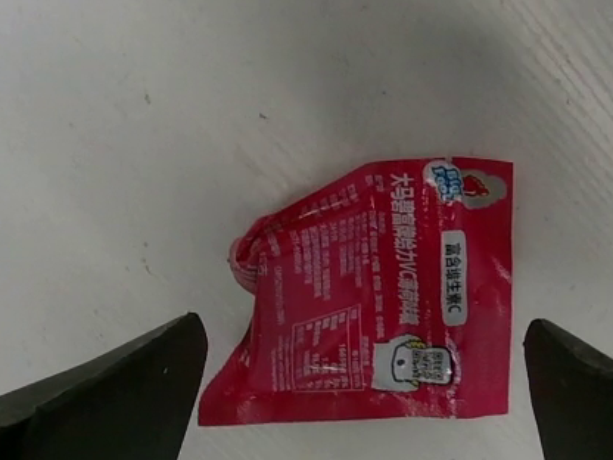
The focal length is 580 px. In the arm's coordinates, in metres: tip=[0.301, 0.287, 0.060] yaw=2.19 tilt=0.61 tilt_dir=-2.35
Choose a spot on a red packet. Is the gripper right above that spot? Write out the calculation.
Red packet: pixel (379, 277)
Spot straight below the gripper: (381, 289)
Gap right in the picture ≈ -0.001 m
Gap up in the picture ≈ 0.003 m
Picture right, in the arm's axes = (cos(yaw), sin(yaw)) = (cos(2.19), sin(2.19)) = (-0.580, 0.814)
Picture up, in the arm's axes = (-sin(yaw), cos(yaw)) = (-0.814, -0.580)
Move = gap right * picture right + gap up * picture up = -0.001 * (-0.580, 0.814) + 0.003 * (-0.814, -0.580) = (-0.002, -0.003) m
New position = tip + move = (0.301, 0.287) + (-0.002, -0.003) = (0.299, 0.284) m
Length of the move = sqrt((-0.002)^2 + (-0.003)^2) = 0.004 m
Lined up (within 0.02 m)? 0.004 < 0.02, so yes
